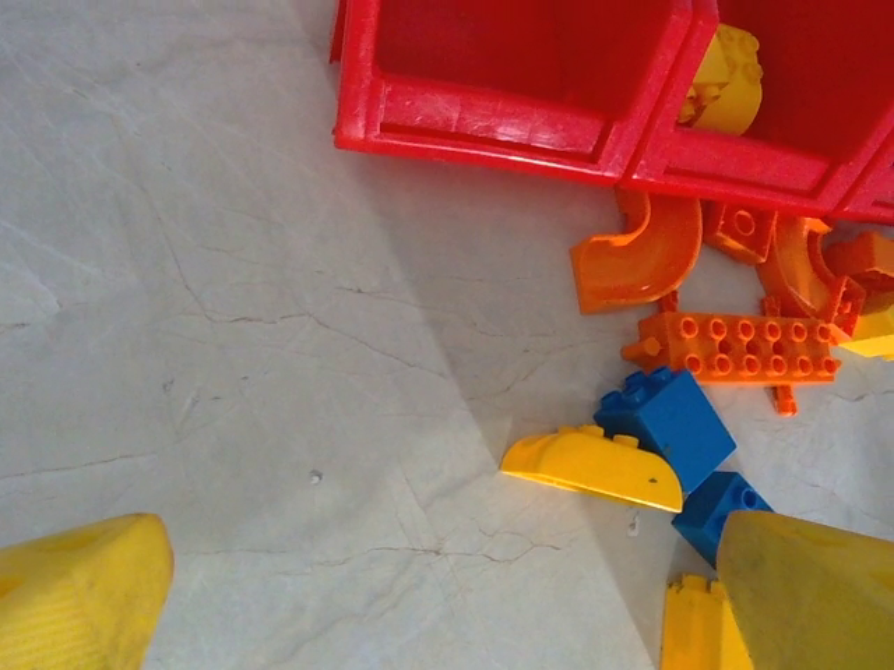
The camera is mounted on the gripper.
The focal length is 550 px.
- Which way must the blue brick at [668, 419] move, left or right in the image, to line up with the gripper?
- Left
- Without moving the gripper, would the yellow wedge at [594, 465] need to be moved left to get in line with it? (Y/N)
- Y
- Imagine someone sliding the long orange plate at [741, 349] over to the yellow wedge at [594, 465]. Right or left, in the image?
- Left
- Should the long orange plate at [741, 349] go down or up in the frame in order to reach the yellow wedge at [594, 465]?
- Down
